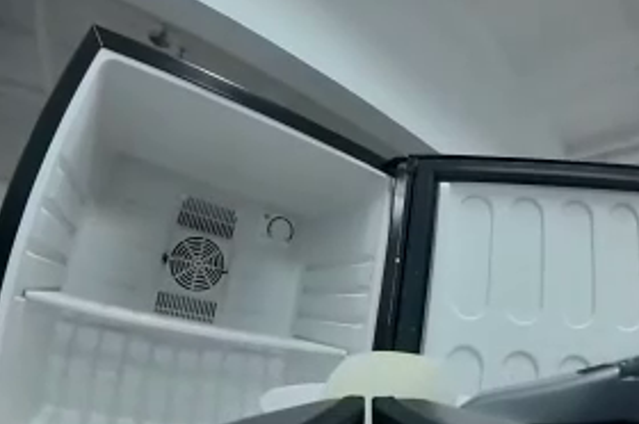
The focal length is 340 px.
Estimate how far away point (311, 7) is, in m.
1.583
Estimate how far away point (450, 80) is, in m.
2.310
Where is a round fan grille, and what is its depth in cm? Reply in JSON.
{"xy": [197, 261], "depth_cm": 48.2}
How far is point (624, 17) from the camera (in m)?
2.192
